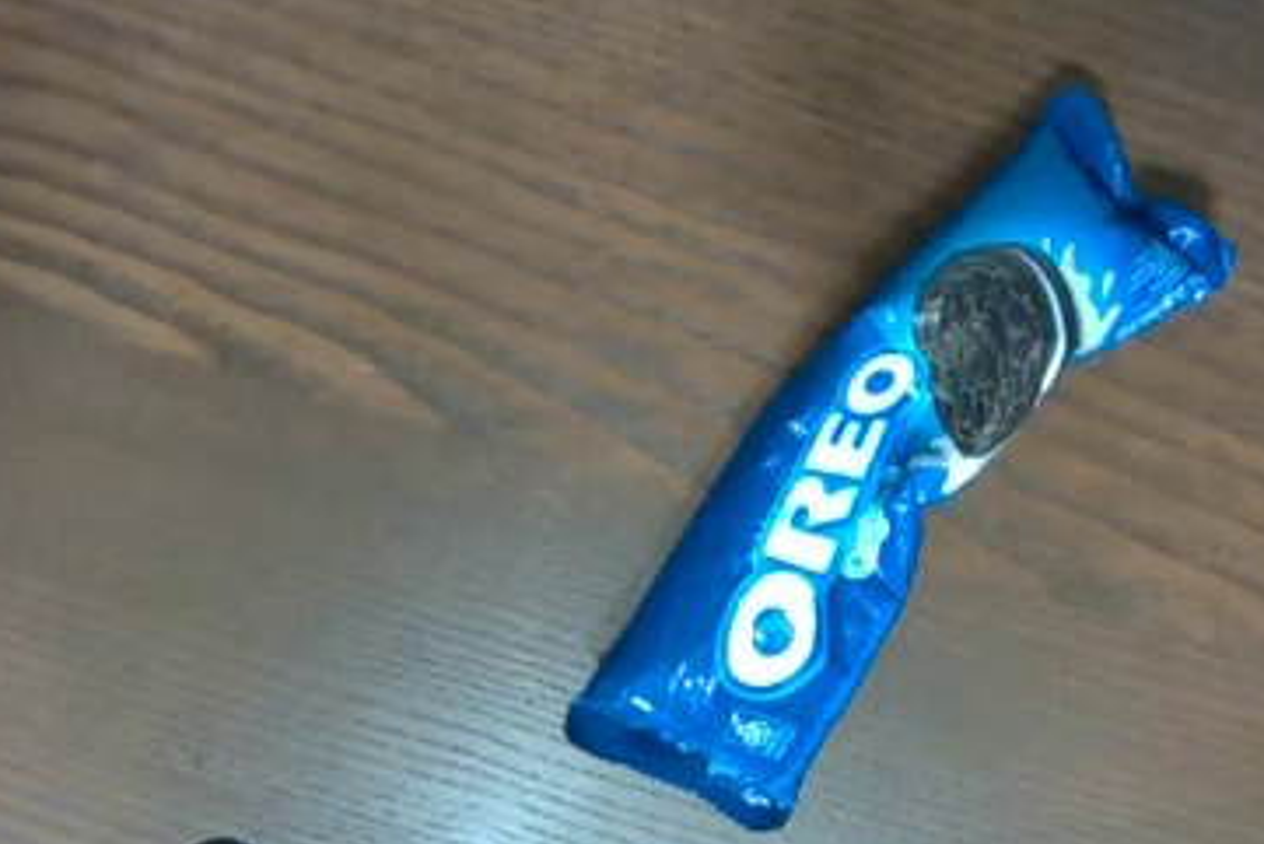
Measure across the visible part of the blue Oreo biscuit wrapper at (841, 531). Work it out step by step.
Actual span ≈ 18.7 cm
Endpoints: (646, 771), (1133, 175)
Span in the image = √((1133 - 646)² + (771 - 175)²) = 770 px
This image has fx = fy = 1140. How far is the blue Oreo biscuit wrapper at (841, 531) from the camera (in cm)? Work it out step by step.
Depth = focal length × actual span / span in the image = 1140 × 18.7 / 770 = 27.7 cm
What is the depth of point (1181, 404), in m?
0.295
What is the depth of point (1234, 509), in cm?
29.7
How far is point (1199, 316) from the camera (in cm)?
29.4
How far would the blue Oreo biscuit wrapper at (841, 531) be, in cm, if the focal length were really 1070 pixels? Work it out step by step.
Depth = focal length × actual span / span in the image = 1070 × 18.7 / 770 = 26.0 cm
